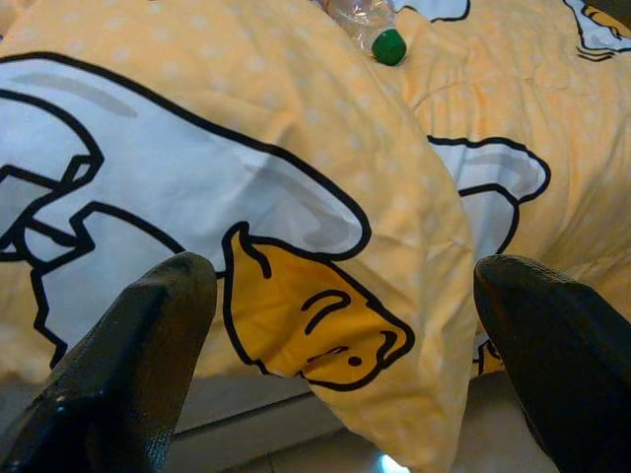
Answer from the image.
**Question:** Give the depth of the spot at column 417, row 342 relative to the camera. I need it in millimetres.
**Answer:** That's 282 mm.

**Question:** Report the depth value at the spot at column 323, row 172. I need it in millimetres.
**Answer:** Around 259 mm.

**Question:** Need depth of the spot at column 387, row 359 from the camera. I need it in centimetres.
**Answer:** Maybe 29.2 cm.

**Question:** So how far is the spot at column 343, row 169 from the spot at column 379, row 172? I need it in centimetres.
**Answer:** About 2.5 cm.

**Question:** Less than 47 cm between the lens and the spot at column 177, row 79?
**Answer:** Yes.

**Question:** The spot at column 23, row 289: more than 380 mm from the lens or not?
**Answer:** No.

